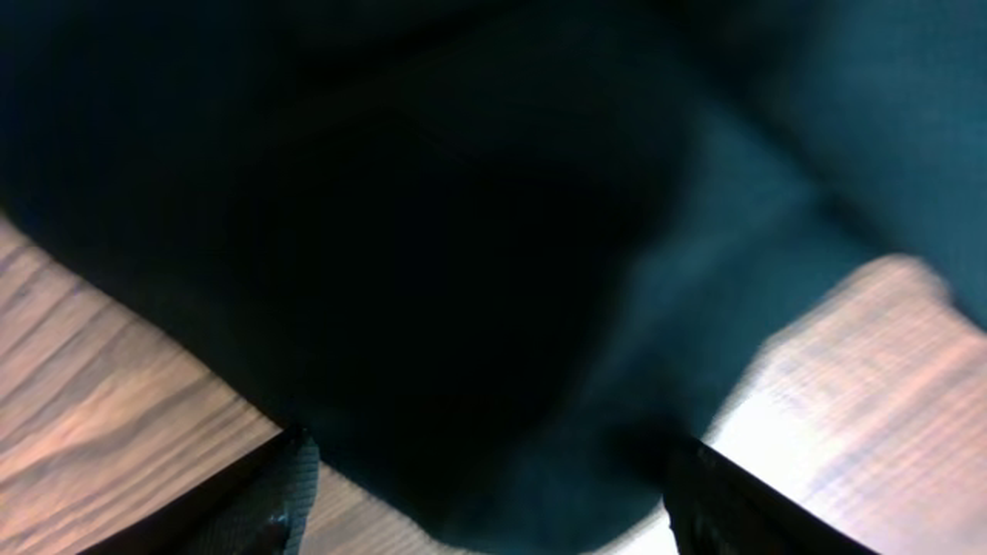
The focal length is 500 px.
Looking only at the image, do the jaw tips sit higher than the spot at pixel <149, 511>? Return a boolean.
true
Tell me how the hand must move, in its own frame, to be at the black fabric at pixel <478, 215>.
left 0.003 metres, up 0.029 metres, forward 0.055 metres
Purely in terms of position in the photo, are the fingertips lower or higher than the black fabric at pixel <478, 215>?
lower
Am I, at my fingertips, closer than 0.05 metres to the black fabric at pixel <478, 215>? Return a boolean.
false
